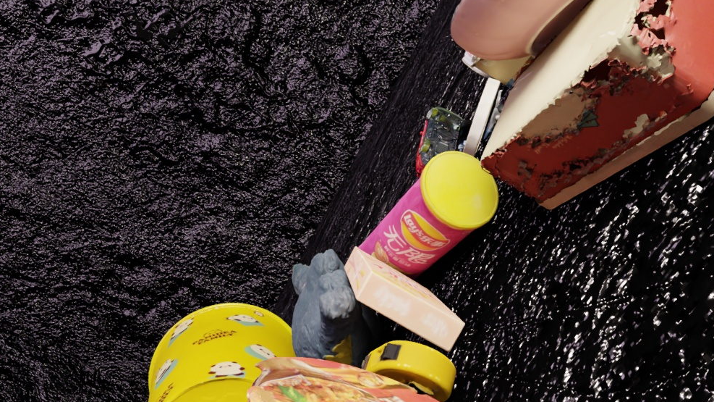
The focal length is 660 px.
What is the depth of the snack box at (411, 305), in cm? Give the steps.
Edge pixels: (344, 266), (460, 334)
True size ≈ 11.4 cm
Apparent size = √((460 - 344)² + (334 - 266)²) = 134 px
Depth = focal length × true size / apparent size = 660 × 11.4 / 134 = 56.1 cm
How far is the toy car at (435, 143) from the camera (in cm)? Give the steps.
Edge pixels: (434, 107), (416, 176)
True size ≈ 8.8 cm
Apparent size = √((434 - 416)² + (176 - 107)²) = 71 px
Depth = focal length × true size / apparent size = 660 × 8.8 / 71 = 81.8 cm
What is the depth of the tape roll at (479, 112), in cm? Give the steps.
Edge pixels: (495, 79), (467, 154)
True size ≈ 8.4 cm
Apparent size = √((495 - 467)² + (154 - 79)²) = 80 px
Depth = focal length × true size / apparent size = 660 × 8.4 / 80 = 69.3 cm
